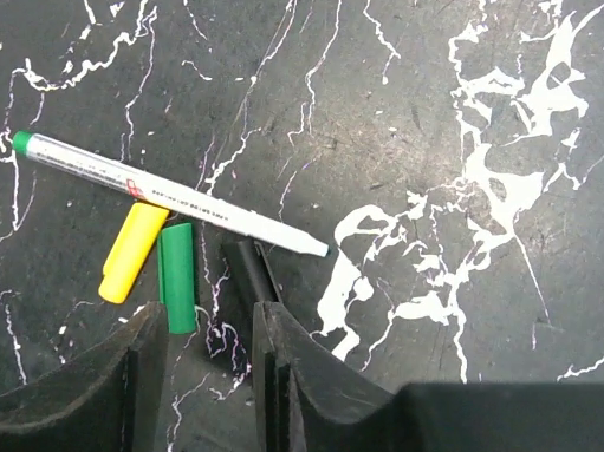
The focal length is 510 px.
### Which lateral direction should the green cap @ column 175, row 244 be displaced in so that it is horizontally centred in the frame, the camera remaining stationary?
right

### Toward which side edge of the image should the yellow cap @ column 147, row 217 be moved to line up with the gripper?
right

